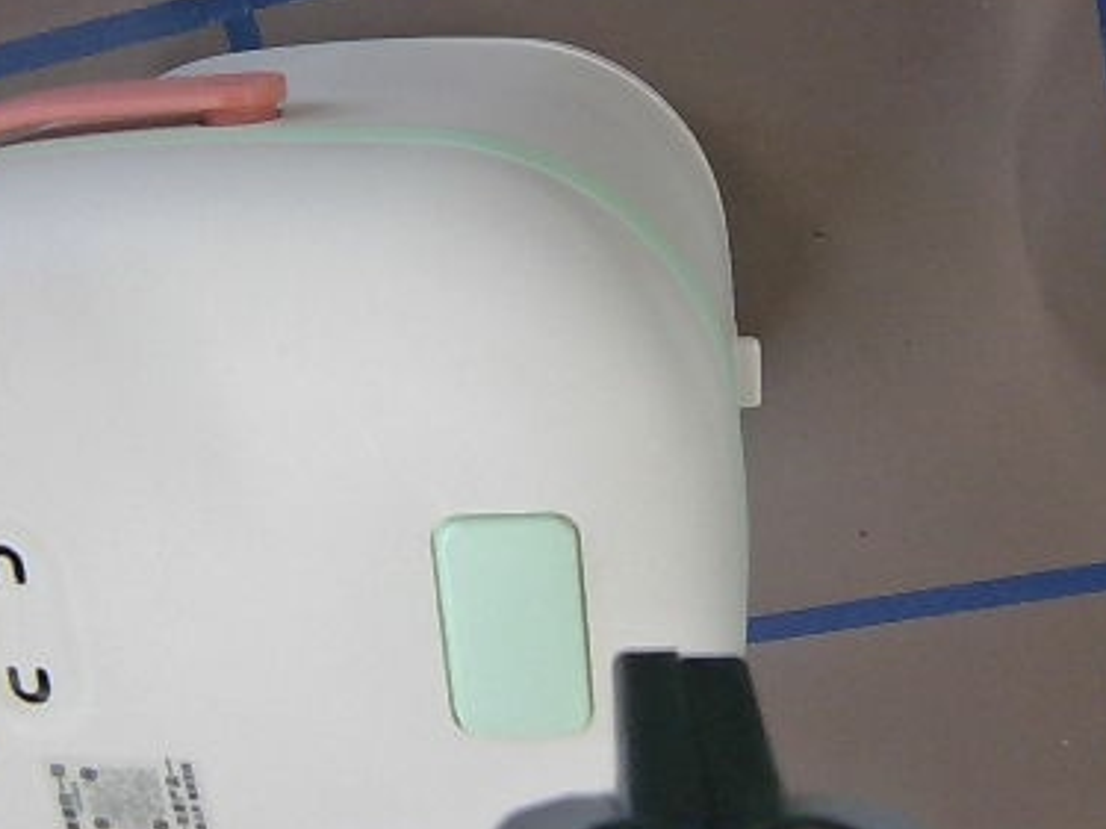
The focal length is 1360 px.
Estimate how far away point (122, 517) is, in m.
0.239
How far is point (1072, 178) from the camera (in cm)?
38.9
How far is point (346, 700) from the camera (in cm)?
24.6
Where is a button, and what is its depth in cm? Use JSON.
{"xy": [508, 582], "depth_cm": 23.5}
